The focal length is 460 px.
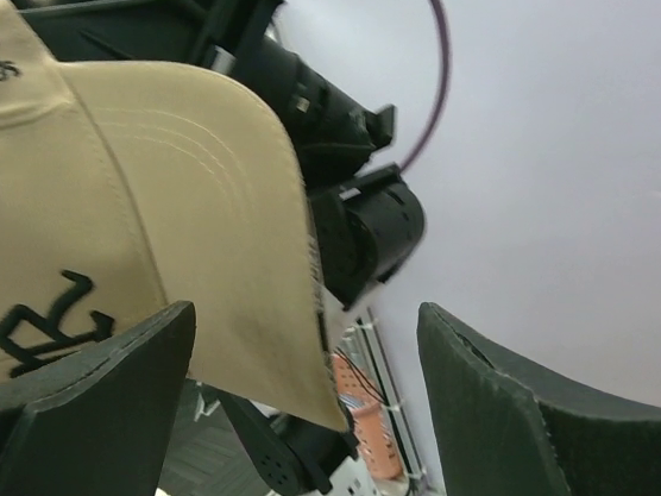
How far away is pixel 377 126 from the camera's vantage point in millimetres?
300

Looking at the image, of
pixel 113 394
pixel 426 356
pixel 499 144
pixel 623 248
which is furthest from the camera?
pixel 499 144

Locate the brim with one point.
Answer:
(150, 196)

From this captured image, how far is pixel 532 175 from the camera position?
0.546 m

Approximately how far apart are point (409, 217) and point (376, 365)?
51.5 centimetres

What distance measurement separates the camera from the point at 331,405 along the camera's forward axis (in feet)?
0.510

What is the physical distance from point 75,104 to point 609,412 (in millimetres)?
191

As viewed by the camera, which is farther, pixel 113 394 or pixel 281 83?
pixel 281 83

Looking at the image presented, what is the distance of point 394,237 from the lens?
290mm

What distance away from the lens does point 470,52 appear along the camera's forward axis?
54.5 cm

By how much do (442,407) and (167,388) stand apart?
0.074 metres

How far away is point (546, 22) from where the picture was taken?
1.591 feet

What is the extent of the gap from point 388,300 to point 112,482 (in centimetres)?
67.7

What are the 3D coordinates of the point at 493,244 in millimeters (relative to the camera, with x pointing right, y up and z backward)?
(213, 5, -605)

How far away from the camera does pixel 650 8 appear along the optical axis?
1.405ft

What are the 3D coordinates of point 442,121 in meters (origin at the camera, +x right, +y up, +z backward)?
(0.144, 0.161, -0.595)

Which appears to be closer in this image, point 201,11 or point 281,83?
point 201,11

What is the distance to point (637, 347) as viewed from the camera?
531mm
